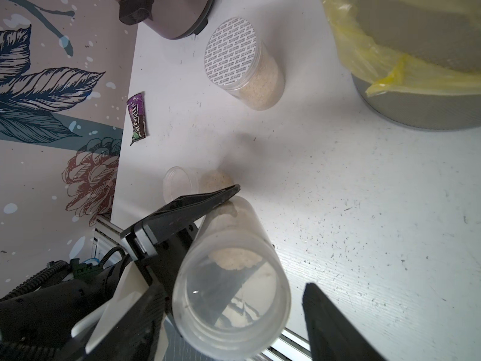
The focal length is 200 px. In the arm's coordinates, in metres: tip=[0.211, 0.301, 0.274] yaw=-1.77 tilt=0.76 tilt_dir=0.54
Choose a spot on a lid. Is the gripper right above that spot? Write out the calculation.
Lid: pixel (232, 45)
Spot straight below the gripper: (234, 293)
Offset right in the image ≈ -0.090 m
Offset up in the image ≈ 0.226 m
Image right, in the arm's axes = (cos(yaw), sin(yaw)) = (cos(-1.77), sin(-1.77)) = (-0.198, -0.980)
Image up, in the arm's axes = (-sin(yaw), cos(yaw)) = (0.980, -0.198)
Move = offset right × image right + offset up × image up = -0.090 × (-0.198, -0.980) + 0.226 × (0.980, -0.198) = (0.239, 0.043) m
Target = tip + move = (0.211, 0.301) + (0.239, 0.043) = (0.450, 0.344) m
Distance to move = √(0.239² + 0.043²) = 0.243 m
Lined up (within 0.02 m)? 0.243 ≥ 0.02, so no
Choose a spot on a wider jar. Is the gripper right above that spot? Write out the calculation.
Wider jar: pixel (242, 68)
Spot straight below the gripper: (234, 293)
Offset right in the image ≈ -0.076 m (measured in the arm's xy plane; from this camera angle, the point appears right of the landing spot)
Offset up in the image ≈ 0.194 m
Image right, in the arm's axes = (cos(yaw), sin(yaw)) = (cos(-1.77), sin(-1.77)) = (-0.198, -0.980)
Image up, in the arm's axes = (-sin(yaw), cos(yaw)) = (0.980, -0.198)
Move = offset right × image right + offset up × image up = -0.076 × (-0.198, -0.980) + 0.194 × (0.980, -0.198) = (0.205, 0.036) m
Target = tip + move = (0.211, 0.301) + (0.205, 0.036) = (0.416, 0.337) m
Distance to move = √(0.205² + 0.036²) = 0.208 m
Lined up (within 0.02 m)? 0.208 ≥ 0.02, so no
